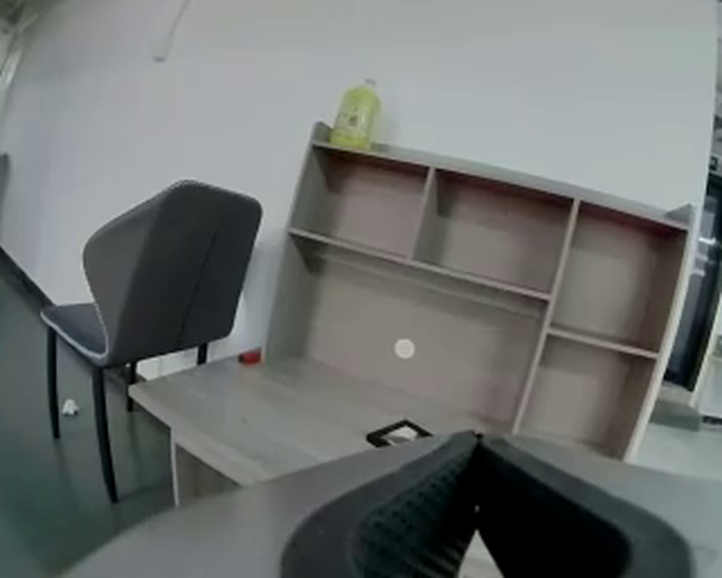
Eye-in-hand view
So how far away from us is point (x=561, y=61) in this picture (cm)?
65.2 cm
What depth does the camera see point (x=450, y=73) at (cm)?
77.5 cm
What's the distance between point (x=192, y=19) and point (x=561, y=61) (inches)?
57.6 in
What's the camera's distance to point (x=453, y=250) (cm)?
79.2 cm
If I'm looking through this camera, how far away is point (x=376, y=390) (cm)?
84.3 cm
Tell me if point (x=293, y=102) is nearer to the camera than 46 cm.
nope
